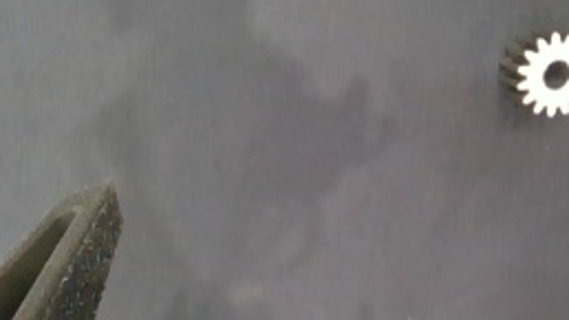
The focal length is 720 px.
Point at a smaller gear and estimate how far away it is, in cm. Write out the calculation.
Position in the image: (545, 69)
Endpoints: (539, 37), (564, 113)
Span in pixels = sqrt((564 - 539)^2 + (113 - 37)^2) = 80 px
Real span ≈ 4.1 cm
Distance = focal length * real span / span in pixels = 720 * 4.1 / 80 = 36.9 cm
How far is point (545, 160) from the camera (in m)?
0.40
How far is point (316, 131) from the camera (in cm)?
37.3
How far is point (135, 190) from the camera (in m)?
0.37
